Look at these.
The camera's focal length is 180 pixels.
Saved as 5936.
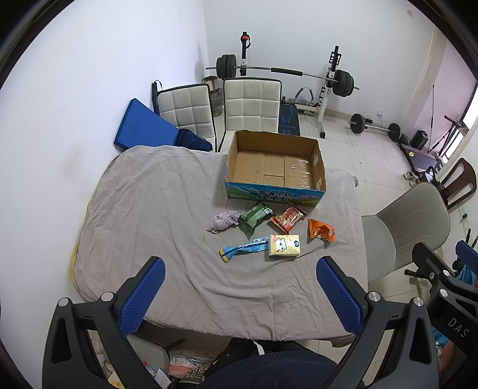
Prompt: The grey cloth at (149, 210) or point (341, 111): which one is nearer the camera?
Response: The grey cloth at (149, 210) is closer to the camera.

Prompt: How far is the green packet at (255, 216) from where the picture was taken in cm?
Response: Its depth is about 59.8 cm.

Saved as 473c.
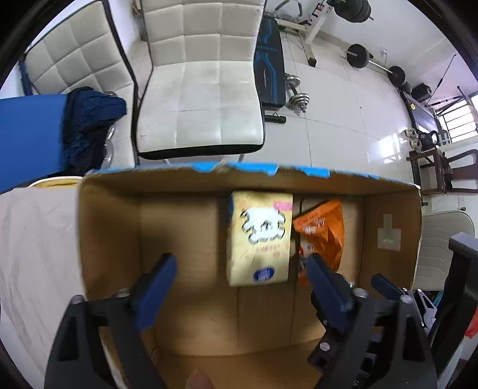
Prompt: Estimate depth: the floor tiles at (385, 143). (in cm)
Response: I'd estimate 119.3 cm.

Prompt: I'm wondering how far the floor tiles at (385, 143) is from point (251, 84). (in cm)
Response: The distance is about 139.9 cm.

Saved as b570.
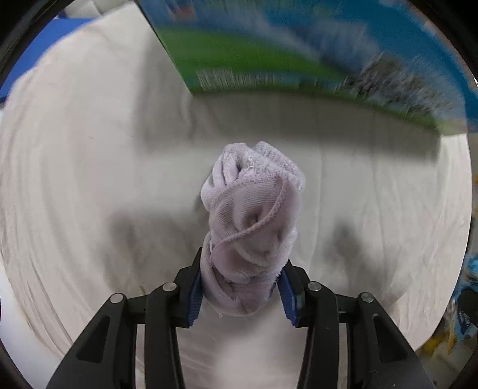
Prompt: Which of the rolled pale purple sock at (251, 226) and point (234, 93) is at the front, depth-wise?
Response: Going with the rolled pale purple sock at (251, 226).

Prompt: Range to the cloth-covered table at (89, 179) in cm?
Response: About 10.7 cm from the camera.

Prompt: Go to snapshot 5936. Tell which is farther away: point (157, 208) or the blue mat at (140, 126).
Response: The blue mat at (140, 126), I'd say.

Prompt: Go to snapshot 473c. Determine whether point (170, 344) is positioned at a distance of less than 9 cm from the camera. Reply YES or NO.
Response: NO.

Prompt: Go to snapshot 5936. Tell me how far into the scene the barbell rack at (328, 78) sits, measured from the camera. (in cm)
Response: It's roughly 152.1 cm from the lens.

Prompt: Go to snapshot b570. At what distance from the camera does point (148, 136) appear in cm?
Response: 10.5 cm or so.

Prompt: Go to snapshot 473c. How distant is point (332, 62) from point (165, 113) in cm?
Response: About 165.4 cm, straight-line.

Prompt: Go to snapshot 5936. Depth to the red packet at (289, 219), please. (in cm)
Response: Somewhere near 60.8 cm.

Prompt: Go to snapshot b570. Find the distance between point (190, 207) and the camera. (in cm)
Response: 10.9 cm or so.

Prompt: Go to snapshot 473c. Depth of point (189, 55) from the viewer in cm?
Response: Around 51.6 cm.

